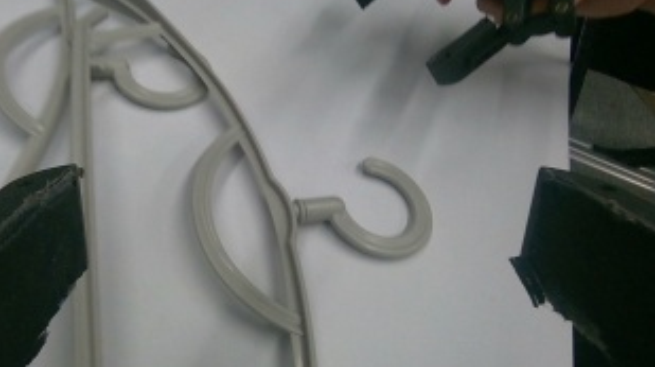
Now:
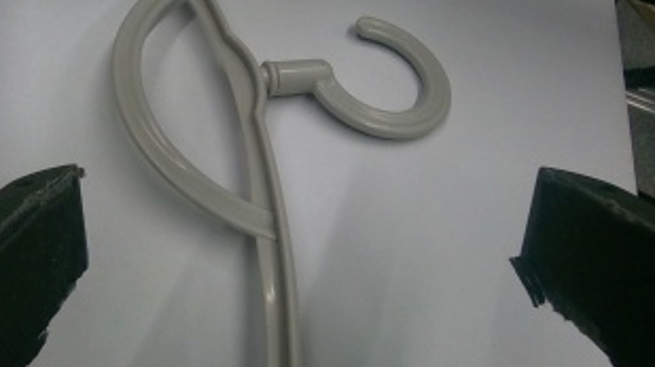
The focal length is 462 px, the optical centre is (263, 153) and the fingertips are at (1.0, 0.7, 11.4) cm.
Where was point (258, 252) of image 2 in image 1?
[291, 344]
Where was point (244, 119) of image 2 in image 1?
[282, 244]
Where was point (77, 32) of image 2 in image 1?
[160, 169]
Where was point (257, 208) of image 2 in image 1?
[290, 312]
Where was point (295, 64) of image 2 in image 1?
[318, 201]
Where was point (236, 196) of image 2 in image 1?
[276, 303]
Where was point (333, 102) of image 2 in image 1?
[345, 230]
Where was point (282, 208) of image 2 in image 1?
[308, 312]
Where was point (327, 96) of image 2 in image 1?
[340, 225]
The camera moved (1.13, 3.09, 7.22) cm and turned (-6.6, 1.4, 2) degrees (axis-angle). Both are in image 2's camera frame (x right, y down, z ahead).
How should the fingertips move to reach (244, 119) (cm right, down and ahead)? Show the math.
Same point in image 1: (282, 244)
Lens distortion: small
Without the rotation = (282, 244) rotated by (6.6, -1.4, -2) degrees = (273, 189)
Shift in y = 189 − 119 = 70 px
Pixels from centre = 189 − 153 = 36 px
Depth = (focal length × move down − pixels from centre × move ahead) ÷ shift = (462 × 3.09 − 36 × 7.22) ÷ 70 = (1427.58 − 259.92) ÷ 70 = 1167.66 ÷ 70 = 16.7 cm
Right of the camera = (x − centre x) × depth ÷ focal length = (244 − 263) × 16.7 ÷ 462 = -0.7 cm
Down from the camera = (y − centre y) × depth ÷ focal length = (119 − 153) × 16.7 ÷ 462 = -1.2 cm
From the fingertips = (right, down, depth) − fingertips = (-0.7, -1.2, 16.7) − (1.0, 0.7, 11.4) = (-1.7, -1.9, 5.3) cm
Would the fingertips close on that exact spot? no
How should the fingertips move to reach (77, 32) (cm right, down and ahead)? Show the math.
Same point in image 1: (160, 169)
Lens distortion: small
Without the rotation = (160, 169) rotated by (6.6, -1.4, -2) degrees = (148, 119)
Shift in y = 119 − 32 = 87 px
Pixels from centre = 119 − 153 = -34 px
Depth = (focal length × move down − pixels from centre × move ahead) ÷ shift = (462 × 3.09 − (-34) × 7.22) ÷ 87 = (1427.58 − (-245.48)) ÷ 87 = 1673.06 ÷ 87 = 19.2 cm
Right of the camera = (x − centre x) × depth ÷ focal length = (77 − 263) × 19.2 ÷ 462 = -7.7 cm
Down from the camera = (y − centre y) × depth ÷ focal length = (32 − 153) × 19.2 ÷ 462 = -5.0 cm
From the fingertips = (right, down, depth) − fingertips = (-7.7, -5.0, 19.2) − (1.0, 0.7, 11.4) = (-8.7, -5.7, 7.8) cm
Would the fingertips close on that exact spot? no
